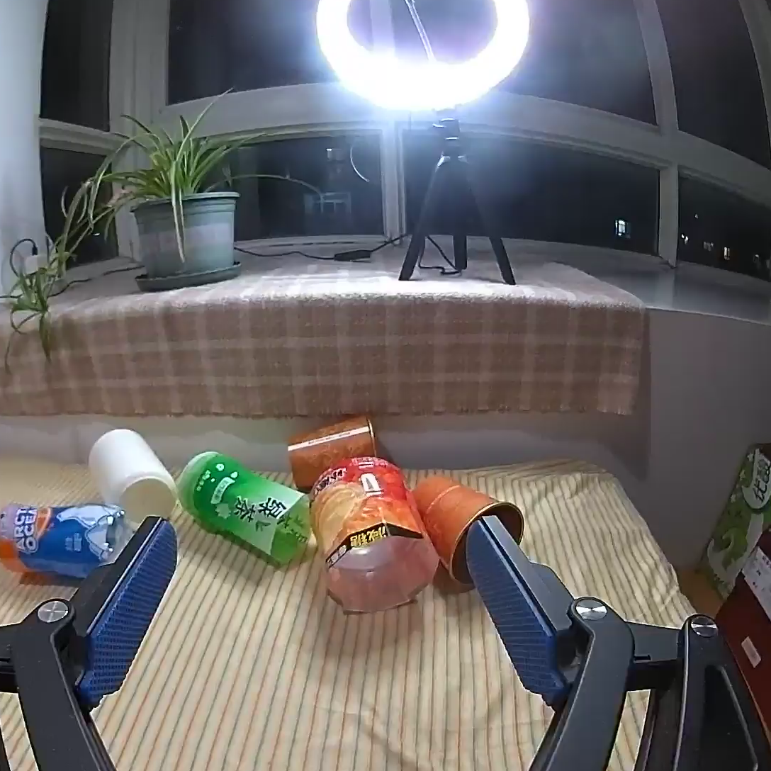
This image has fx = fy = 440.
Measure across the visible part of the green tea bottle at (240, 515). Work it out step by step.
Actual span: about 5.7 cm
Opposite edges: (229, 538), (260, 476)
Apparent span = sqrt((260 - 229)^2 + (538 - 476)^2) = 69 px
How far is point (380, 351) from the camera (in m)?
0.41
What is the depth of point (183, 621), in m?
0.28
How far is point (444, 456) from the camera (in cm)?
45.6
